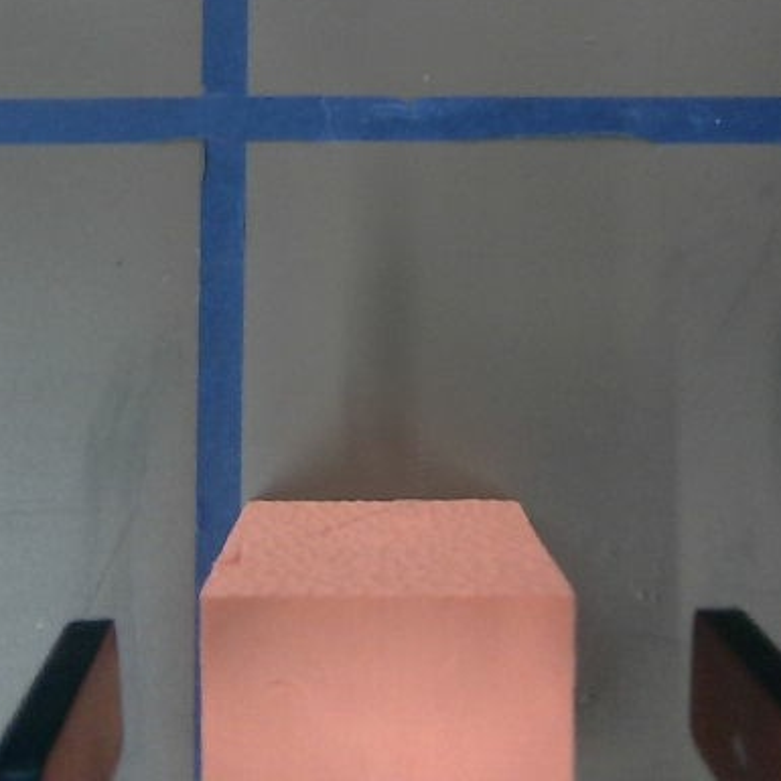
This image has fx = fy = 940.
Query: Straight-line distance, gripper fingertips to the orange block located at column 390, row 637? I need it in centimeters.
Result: Approximately 1.1 cm.
